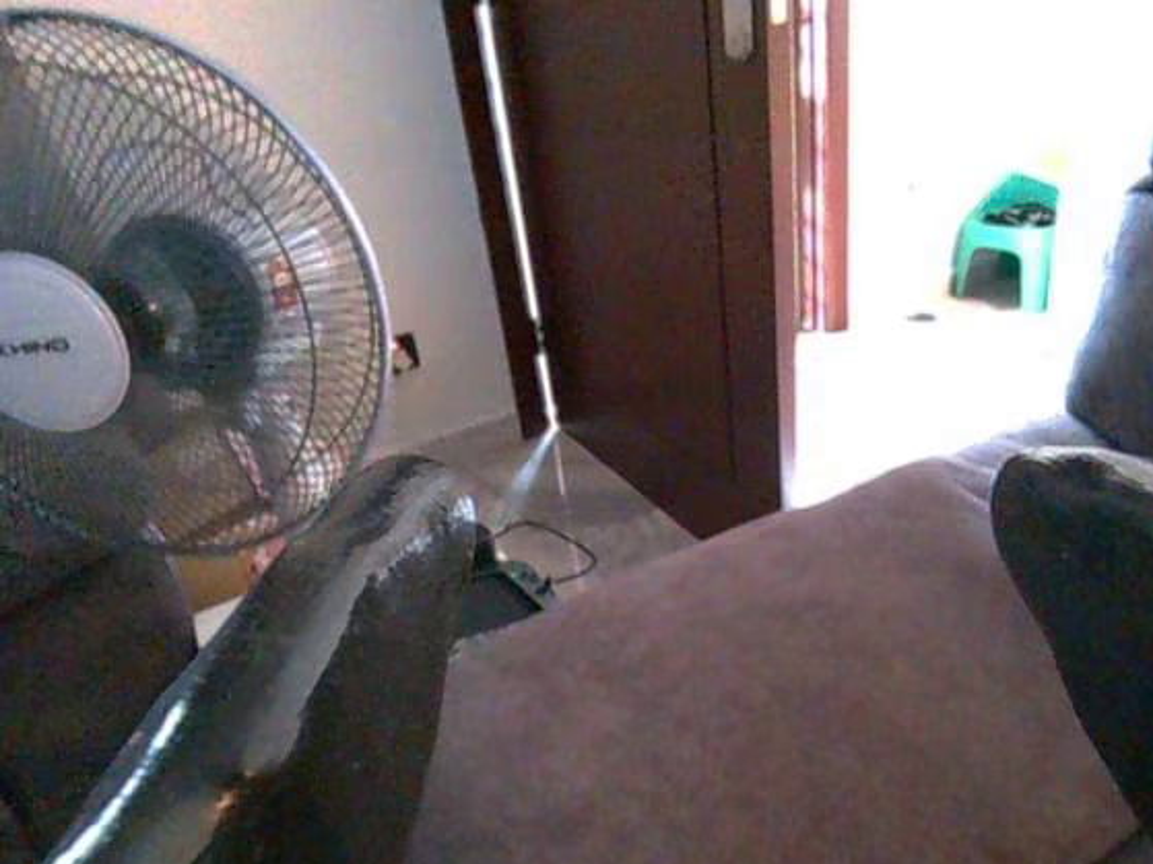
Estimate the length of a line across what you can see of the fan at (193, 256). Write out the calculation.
Real size ≈ 33.0 cm
Endpoints: (193, 56), (193, 551)
Size in pixels = 551 - 56 = 495 px
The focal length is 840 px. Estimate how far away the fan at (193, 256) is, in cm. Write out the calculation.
Distance from the camera = focal length × real size / size in pixels = 840 × 33.0 / 495 = 56.0 cm
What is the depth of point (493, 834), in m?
0.374
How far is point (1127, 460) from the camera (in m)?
0.086
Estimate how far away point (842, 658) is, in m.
0.449
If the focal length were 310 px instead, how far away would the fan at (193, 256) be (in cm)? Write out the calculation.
Distance from the camera = focal length × real size / size in pixels = 310 × 33.0 / 495 = 20.7 cm
